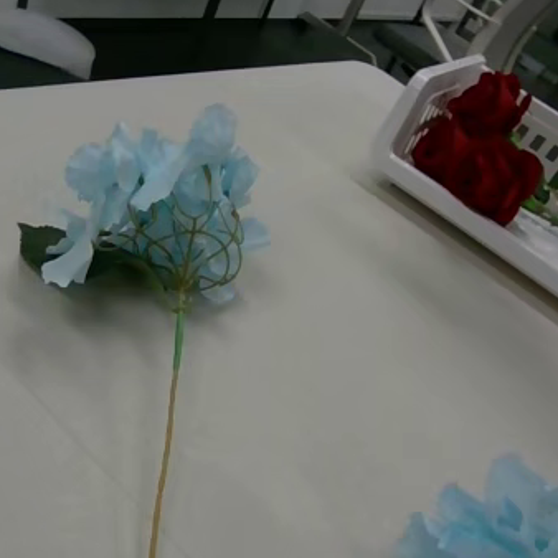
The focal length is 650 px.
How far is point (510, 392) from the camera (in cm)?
52.2
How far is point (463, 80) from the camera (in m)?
0.772
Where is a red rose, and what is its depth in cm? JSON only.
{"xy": [496, 104], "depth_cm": 72.6}
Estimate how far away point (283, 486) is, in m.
0.364
